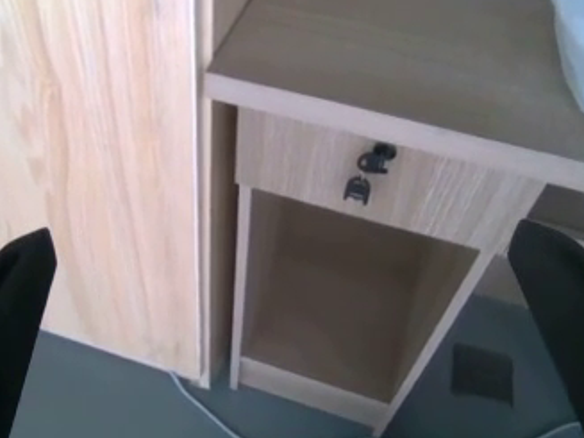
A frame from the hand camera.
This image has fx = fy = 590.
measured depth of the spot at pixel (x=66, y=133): 65 cm
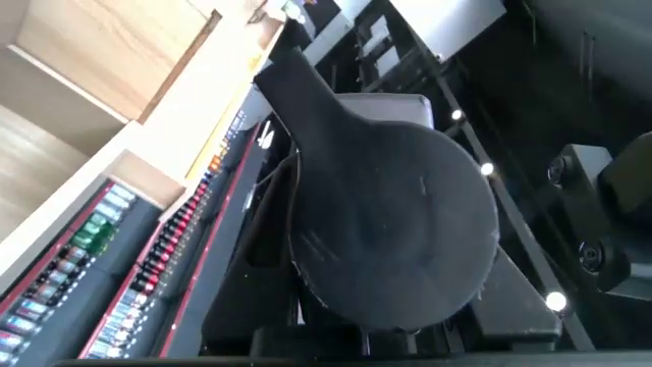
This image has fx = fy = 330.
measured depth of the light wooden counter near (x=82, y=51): 66 cm
